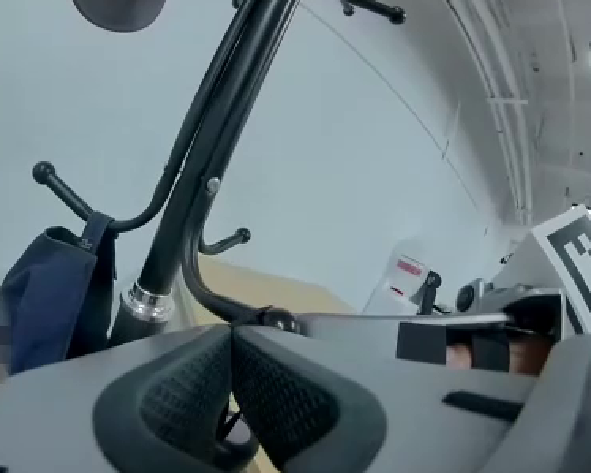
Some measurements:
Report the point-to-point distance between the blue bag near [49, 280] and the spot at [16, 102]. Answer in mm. 1009
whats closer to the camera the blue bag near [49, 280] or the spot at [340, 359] spot at [340, 359]
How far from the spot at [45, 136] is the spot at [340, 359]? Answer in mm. 1119
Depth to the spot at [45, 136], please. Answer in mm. 533
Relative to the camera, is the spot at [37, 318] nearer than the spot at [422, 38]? yes
